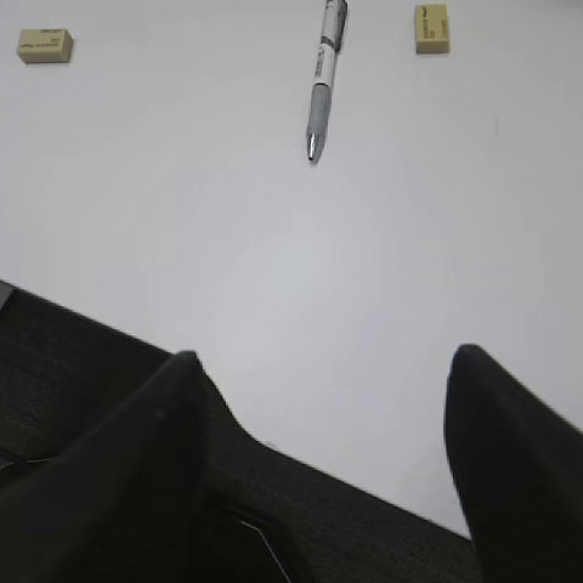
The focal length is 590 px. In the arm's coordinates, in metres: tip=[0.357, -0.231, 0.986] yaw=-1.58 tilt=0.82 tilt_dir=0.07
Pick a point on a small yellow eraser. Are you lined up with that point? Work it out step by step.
Small yellow eraser: pixel (432, 29)
Where the gripper would land if lowered straight down: (356, 466)
Offset right in the picture ≈ 0.059 m
Offset up in the picture ≈ 0.278 m
Picture right, in the arm's axes = (cos(yaw), sin(yaw)) = (cos(-1.58), sin(-1.58)) = (-0.009, -1.000)
Picture up, in the arm's axes = (-sin(yaw), cos(yaw)) = (1.000, -0.009)
Move = offset right × picture right + offset up × picture up = 0.059 × (-0.009, -1.000) + 0.278 × (1.000, -0.009) = (0.277, -0.062) m
Target = tip + move = (0.357, -0.231) + (0.277, -0.062) = (0.634, -0.293) m
Distance to move = √(0.277² + (-0.062)²) = 0.284 m
Lined up (within 0.02 m)? 0.284 ≥ 0.02, so no
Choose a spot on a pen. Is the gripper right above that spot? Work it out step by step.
Pen: pixel (316, 128)
Where the gripper would land if lowered straight down: (356, 466)
Offset right in the picture ≈ -0.019 m
Offset up in the picture ≈ 0.204 m
Picture right, in the arm's axes = (cos(yaw), sin(yaw)) = (cos(-1.58), sin(-1.58)) = (-0.009, -1.000)
Picture up, in the arm's axes = (-sin(yaw), cos(yaw)) = (1.000, -0.009)
Move = offset right × picture right + offset up × picture up = -0.019 × (-0.009, -1.000) + 0.204 × (1.000, -0.009) = (0.204, 0.017) m
Target = tip + move = (0.357, -0.231) + (0.204, 0.017) = (0.561, -0.214) m
Distance to move = √(0.204² + 0.017²) = 0.205 m
Lined up (within 0.02 m)? 0.205 ≥ 0.02, so no
